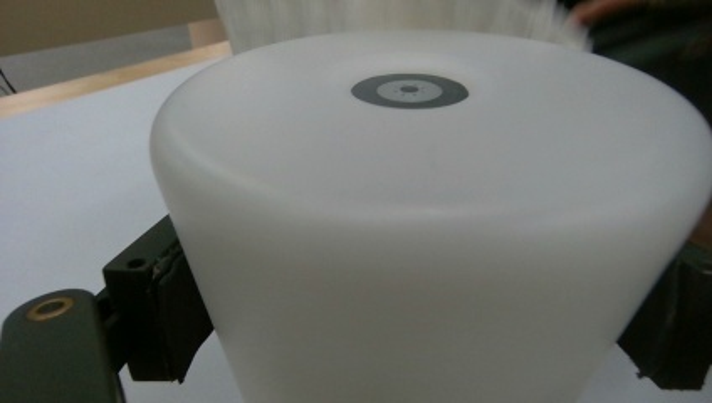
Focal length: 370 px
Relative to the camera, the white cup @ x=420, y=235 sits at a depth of 4.6 centimeters.
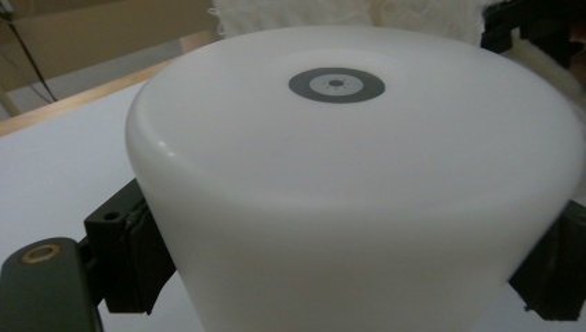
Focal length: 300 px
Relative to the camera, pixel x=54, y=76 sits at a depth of 127.3 centimeters.
